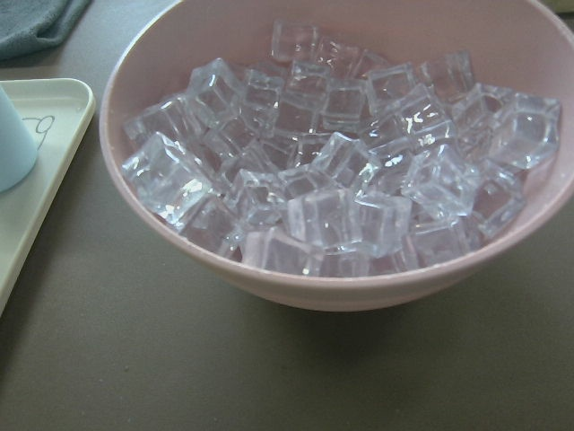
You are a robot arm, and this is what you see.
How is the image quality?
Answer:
The image is a little soft and grainy, with dim, muted lighting.
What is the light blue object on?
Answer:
A cream tray
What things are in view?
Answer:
Bowl, clear cubes, tray, light blue object, dark cloth, tabletop
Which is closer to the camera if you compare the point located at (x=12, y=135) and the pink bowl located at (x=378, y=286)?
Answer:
the pink bowl
